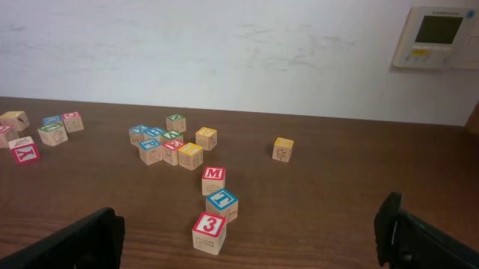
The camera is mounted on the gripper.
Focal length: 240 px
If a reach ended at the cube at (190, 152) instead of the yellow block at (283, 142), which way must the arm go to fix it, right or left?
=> right
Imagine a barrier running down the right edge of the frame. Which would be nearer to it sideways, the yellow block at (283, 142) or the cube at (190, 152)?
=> the yellow block
